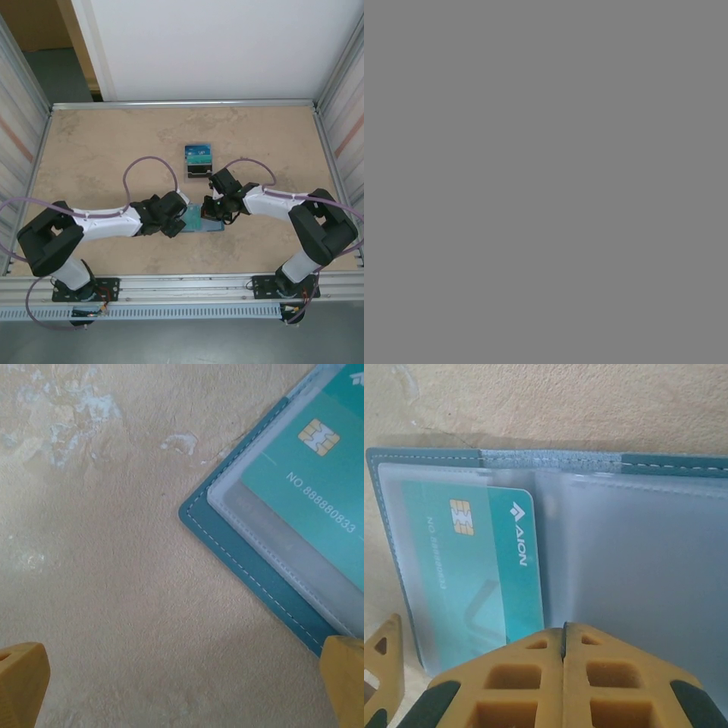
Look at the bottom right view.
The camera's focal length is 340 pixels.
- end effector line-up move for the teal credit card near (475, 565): Left: 0.03 m / up: 0.01 m
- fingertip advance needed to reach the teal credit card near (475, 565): 0.02 m
